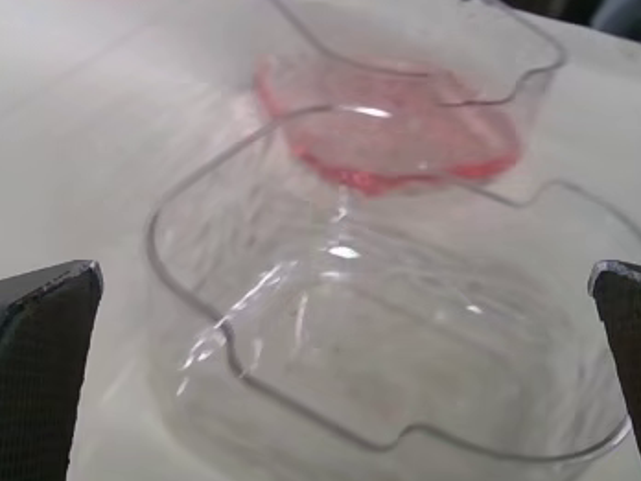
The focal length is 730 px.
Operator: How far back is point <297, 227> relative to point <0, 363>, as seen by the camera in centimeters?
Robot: About 29.2 cm.
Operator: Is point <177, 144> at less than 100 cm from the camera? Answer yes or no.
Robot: Yes.
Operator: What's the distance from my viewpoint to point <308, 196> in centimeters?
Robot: About 38.5 cm.
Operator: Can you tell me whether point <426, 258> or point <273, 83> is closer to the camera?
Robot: Point <426, 258>.
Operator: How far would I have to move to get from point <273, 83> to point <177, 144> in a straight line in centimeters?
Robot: About 8.6 cm.
